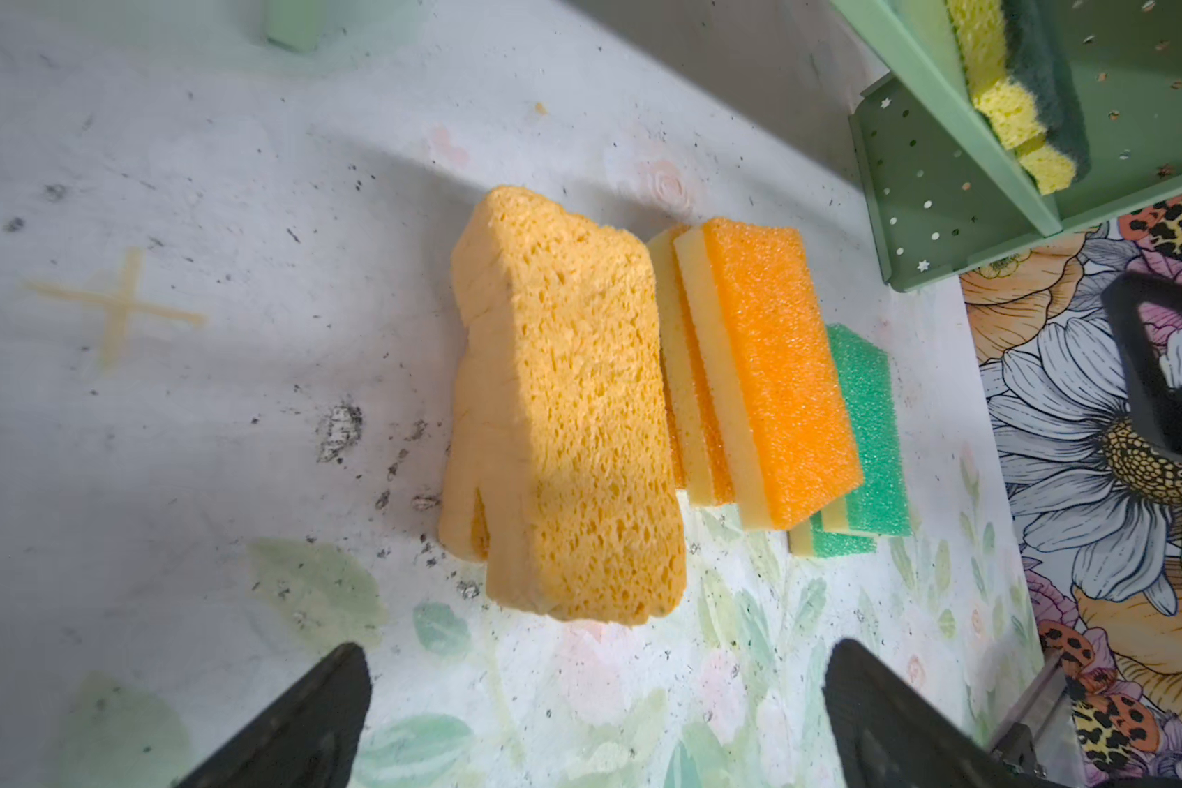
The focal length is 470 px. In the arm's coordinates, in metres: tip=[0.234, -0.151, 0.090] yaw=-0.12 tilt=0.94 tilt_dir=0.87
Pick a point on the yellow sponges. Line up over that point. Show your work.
Yellow sponges: at (571, 405)
Where the gripper would land: (446, 626)
Offset right in the picture: about 0.006 m
Offset up in the picture: about 0.058 m
Picture right, in the arm's axes = (cos(yaw), sin(yaw)) = (cos(-0.12), sin(-0.12)) = (0.993, -0.120)
Picture up, in the arm's axes = (-sin(yaw), cos(yaw)) = (0.120, 0.993)
Move = offset right * picture right + offset up * picture up = 0.006 * (0.993, -0.120) + 0.058 * (0.120, 0.993) = (0.013, 0.057) m
Target = tip + move = (0.234, -0.151) + (0.013, 0.057) = (0.247, -0.094) m
Length of the move = sqrt(0.013^2 + 0.057^2) = 0.058 m
Lined up to begin with (within 0.02 m)? 0.058 >= 0.02, so no
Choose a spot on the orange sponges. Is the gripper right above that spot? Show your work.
Orange sponges: at (773, 363)
Where the gripper would land: (446, 626)
Offset right in the picture: about 0.102 m
Offset up in the picture: about 0.089 m
Picture right, in the arm's axes = (cos(yaw), sin(yaw)) = (cos(-0.12), sin(-0.12)) = (0.993, -0.120)
Picture up, in the arm's axes = (-sin(yaw), cos(yaw)) = (0.120, 0.993)
Move = offset right * picture right + offset up * picture up = 0.102 * (0.993, -0.120) + 0.089 * (0.120, 0.993) = (0.112, 0.076) m
Target = tip + move = (0.234, -0.151) + (0.112, 0.076) = (0.346, -0.075) m
Length of the move = sqrt(0.112^2 + 0.076^2) = 0.135 m
Lined up (within 0.02 m)? 0.135 >= 0.02, so no
